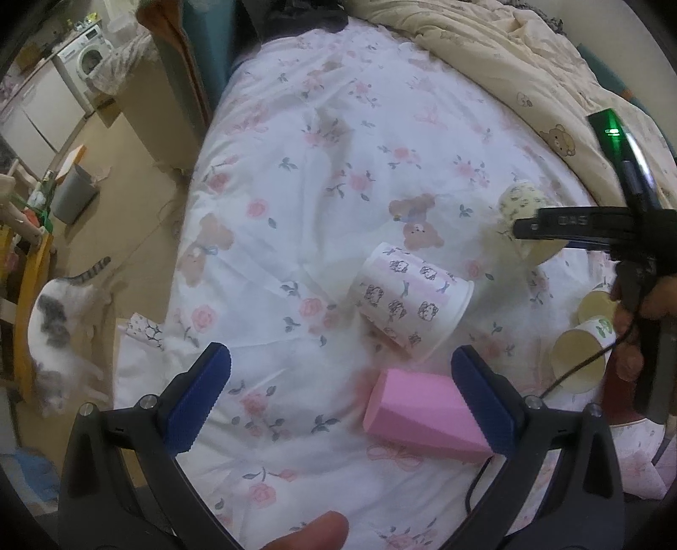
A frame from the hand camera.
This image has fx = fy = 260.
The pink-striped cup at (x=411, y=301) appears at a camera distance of fifteen centimetres.
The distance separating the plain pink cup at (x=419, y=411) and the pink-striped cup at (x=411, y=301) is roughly seven centimetres.
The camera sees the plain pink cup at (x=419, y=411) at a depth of fourteen centimetres.
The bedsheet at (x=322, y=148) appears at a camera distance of twenty-six centimetres.
